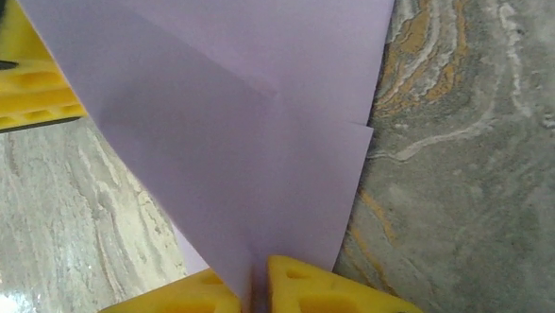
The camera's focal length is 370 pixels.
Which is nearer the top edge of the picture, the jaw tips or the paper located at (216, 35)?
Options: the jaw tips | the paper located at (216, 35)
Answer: the paper located at (216, 35)
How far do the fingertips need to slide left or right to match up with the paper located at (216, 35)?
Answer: 1 cm to the left
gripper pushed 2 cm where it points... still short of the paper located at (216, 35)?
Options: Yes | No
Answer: Yes
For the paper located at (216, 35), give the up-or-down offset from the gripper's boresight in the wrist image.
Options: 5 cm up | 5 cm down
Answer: 5 cm up
